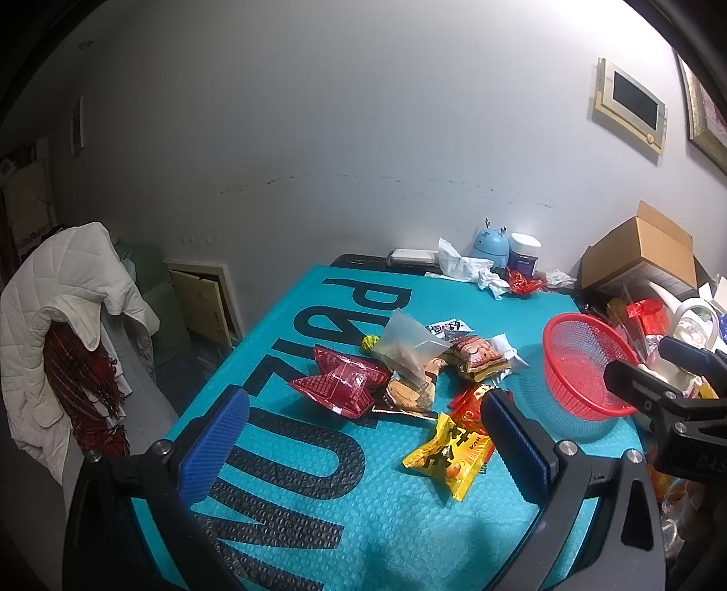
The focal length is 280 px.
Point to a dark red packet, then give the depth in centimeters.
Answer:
[339, 384], 26.7 centimeters

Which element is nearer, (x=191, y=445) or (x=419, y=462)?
(x=191, y=445)

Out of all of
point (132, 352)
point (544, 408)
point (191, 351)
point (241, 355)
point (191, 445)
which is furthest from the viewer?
point (191, 351)

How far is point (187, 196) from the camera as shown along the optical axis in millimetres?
770

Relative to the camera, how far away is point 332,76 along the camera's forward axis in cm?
47.8

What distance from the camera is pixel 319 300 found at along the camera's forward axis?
495 mm

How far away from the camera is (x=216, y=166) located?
684 mm

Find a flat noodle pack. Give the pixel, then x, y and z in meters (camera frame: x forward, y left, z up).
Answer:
(477, 362), at (0.298, -0.134, -0.063)

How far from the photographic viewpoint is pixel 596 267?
17.62 inches

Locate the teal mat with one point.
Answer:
(318, 509)

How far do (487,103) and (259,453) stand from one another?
0.712 metres

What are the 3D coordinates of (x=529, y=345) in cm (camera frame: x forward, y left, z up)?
(38.4, -26.7, -6.1)

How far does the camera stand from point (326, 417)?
11.58 inches

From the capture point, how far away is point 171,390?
0.916 metres

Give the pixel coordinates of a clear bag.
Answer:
(407, 348)

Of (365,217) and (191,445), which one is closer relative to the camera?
(191,445)

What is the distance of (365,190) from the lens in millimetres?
618

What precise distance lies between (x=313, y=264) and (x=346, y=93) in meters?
0.466

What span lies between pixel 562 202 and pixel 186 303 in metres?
1.302

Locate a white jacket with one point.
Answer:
[68,309]

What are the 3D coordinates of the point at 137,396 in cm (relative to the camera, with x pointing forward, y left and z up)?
(49.9, 55.5, -22.1)

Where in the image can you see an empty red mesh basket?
[586,364]

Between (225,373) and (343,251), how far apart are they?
1.534ft
